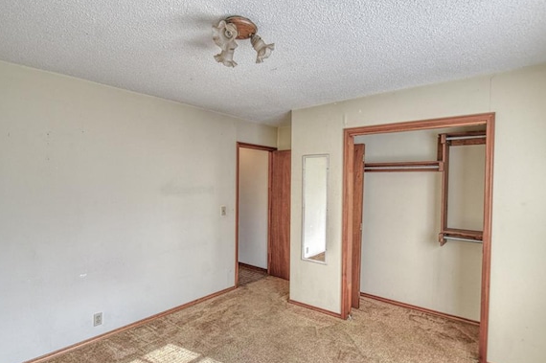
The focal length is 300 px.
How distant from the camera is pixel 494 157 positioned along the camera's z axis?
7.74 ft

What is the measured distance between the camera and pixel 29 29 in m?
1.78

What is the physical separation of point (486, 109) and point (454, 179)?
1.02 m

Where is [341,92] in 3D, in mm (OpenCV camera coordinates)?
(679, -882, 2924)

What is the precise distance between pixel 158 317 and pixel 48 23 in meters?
2.80

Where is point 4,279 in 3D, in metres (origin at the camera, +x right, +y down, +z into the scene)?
(-2.02, 0.74, 2.30)

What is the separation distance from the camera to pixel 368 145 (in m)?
3.87

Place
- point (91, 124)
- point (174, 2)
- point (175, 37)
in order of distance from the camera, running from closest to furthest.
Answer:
point (174, 2) → point (175, 37) → point (91, 124)

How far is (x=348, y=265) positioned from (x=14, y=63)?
3.48m

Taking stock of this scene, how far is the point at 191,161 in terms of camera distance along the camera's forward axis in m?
3.59

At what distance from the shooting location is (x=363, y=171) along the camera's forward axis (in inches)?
135

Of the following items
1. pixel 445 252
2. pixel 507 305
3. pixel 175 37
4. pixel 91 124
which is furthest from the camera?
pixel 445 252

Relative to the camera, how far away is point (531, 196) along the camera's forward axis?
7.30 ft

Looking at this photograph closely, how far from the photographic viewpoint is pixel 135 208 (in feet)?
10.1

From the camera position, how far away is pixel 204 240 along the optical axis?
3764 millimetres

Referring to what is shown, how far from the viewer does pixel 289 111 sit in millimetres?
3738

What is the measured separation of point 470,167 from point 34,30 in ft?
12.5

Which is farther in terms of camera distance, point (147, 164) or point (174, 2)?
point (147, 164)

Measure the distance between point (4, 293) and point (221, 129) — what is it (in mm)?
2608

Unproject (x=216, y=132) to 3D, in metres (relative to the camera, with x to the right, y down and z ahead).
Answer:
(-0.72, -0.63, 3.87)

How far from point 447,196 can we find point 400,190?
1.67ft

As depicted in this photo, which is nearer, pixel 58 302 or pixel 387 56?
pixel 387 56

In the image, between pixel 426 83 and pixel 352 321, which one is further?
pixel 352 321
